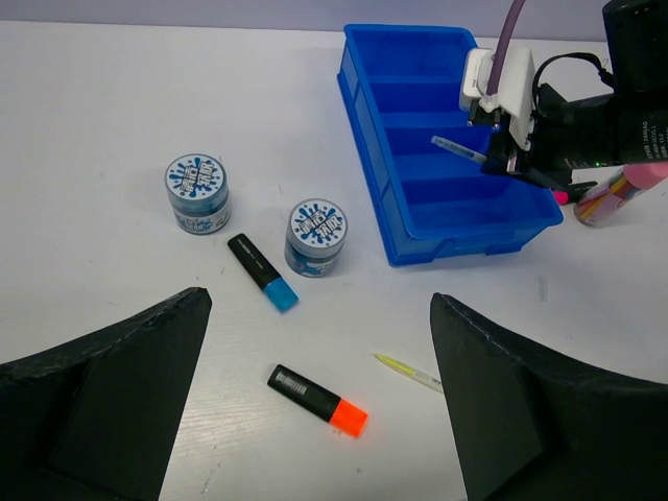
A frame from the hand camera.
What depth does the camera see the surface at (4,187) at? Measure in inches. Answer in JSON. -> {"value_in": 18.2}
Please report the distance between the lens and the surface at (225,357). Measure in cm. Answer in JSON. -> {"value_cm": 42.0}
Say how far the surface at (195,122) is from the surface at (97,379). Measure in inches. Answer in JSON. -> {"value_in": 20.8}
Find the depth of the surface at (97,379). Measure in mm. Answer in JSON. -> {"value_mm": 82}
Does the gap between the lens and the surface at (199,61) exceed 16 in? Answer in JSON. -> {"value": true}
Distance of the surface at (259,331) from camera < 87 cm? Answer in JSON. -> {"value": true}
